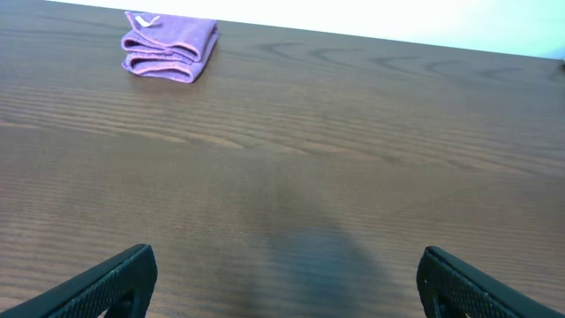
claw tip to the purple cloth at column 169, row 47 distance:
369 millimeters
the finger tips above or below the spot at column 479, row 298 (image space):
above
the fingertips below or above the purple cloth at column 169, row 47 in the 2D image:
below
